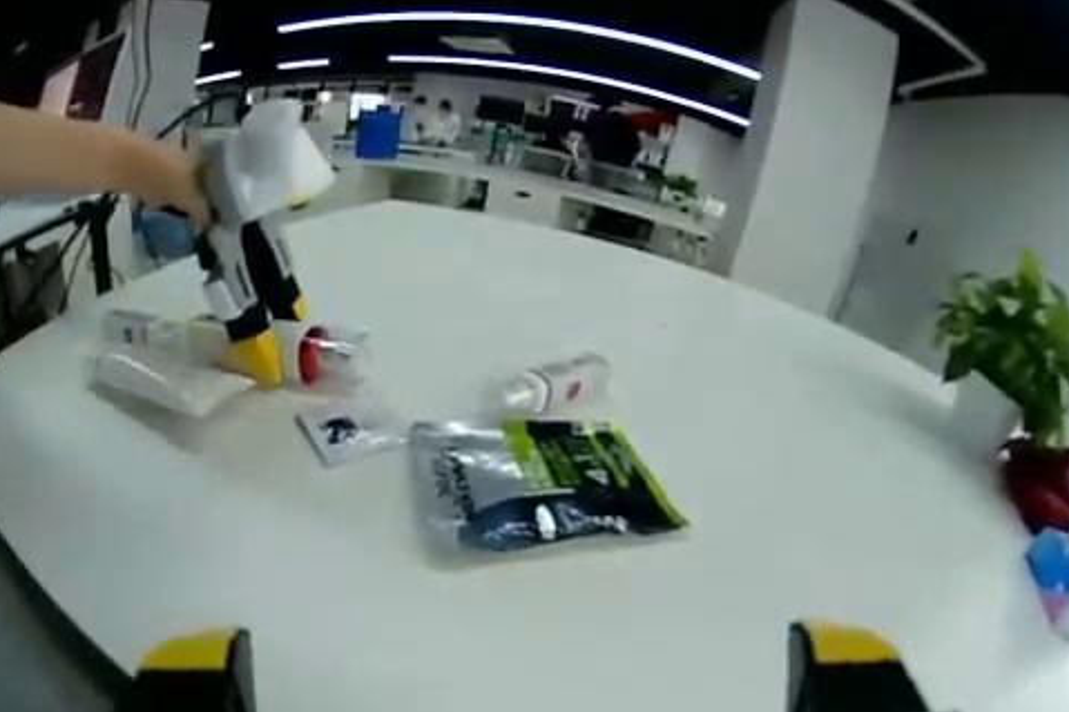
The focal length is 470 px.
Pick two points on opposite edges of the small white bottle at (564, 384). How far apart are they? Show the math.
Physical size ~ 10.7 cm
Opposite edges: (487, 403), (611, 373)
Size in pixels = sqrt((611 - 487)**2 + (403 - 373)**2) = 128 px
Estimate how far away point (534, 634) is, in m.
0.20
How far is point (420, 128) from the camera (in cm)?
444.9
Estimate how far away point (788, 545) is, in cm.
27.5
